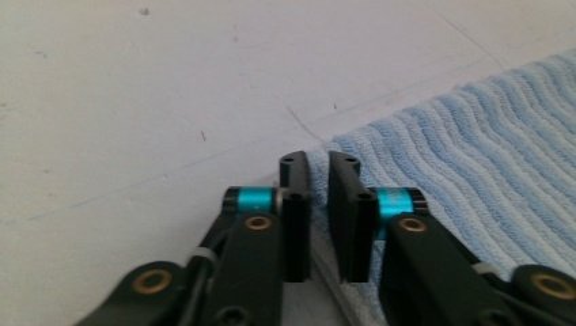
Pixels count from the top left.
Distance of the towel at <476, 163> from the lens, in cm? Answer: 12.3 cm
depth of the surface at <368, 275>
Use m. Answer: 0.081 m
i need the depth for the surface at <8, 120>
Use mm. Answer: 123 mm
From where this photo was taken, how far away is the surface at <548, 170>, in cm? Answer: 12.5 cm
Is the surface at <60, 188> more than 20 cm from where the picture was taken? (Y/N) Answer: N
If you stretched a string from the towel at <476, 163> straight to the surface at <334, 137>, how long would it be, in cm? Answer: 6.1 cm
